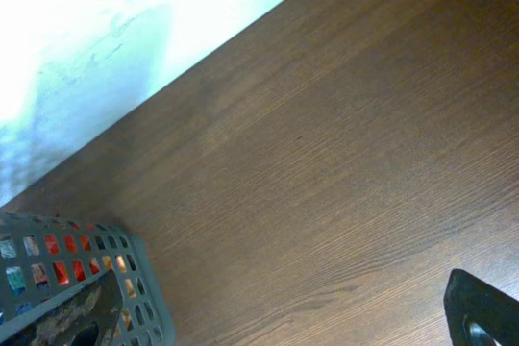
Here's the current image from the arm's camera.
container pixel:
(78, 259)
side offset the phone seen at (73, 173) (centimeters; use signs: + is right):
not in view
